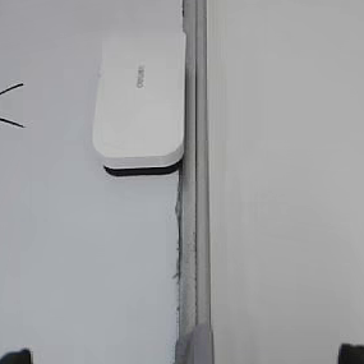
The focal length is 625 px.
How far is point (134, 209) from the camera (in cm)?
38.4
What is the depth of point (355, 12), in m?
0.489
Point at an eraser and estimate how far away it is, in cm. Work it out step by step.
Pixel: (141, 99)
Edge pixels: (96, 102), (184, 104)
Apparent size = √((184 − 96)² + (104 − 102)²) = 88 px
True size ≈ 6.0 cm
Depth = focal length × true size / apparent size = 625 × 6.0 / 88 = 42.6 cm
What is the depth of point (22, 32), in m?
0.498
